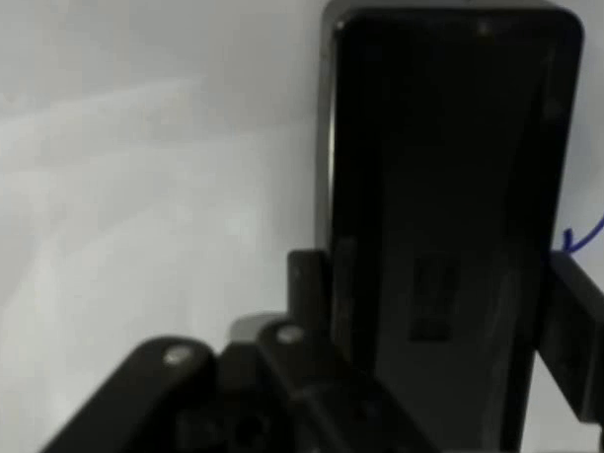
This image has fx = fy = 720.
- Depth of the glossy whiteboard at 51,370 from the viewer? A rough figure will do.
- 18 cm.
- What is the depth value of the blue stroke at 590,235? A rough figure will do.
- 20 cm.
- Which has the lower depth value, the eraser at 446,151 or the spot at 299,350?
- The spot at 299,350.
